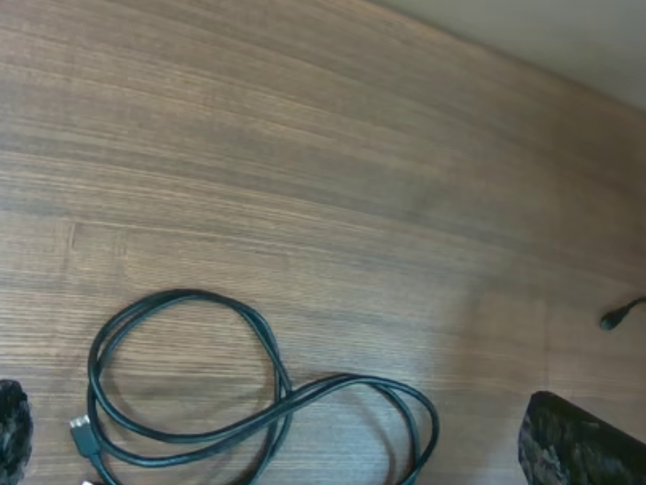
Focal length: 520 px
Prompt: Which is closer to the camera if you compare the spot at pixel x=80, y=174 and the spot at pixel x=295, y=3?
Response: Pretty sure it's the spot at pixel x=80, y=174.

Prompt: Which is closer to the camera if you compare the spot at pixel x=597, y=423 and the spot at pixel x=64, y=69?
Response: Pretty sure it's the spot at pixel x=597, y=423.

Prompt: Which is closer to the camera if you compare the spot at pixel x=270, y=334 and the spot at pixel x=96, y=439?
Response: Pretty sure it's the spot at pixel x=96, y=439.

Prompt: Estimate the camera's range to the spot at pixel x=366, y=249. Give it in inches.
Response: 18.7 in or so.

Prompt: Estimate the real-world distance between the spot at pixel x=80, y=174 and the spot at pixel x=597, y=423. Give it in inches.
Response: ~14.4 in

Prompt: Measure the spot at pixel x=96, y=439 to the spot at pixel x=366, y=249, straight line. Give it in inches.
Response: Roughly 10.5 in.

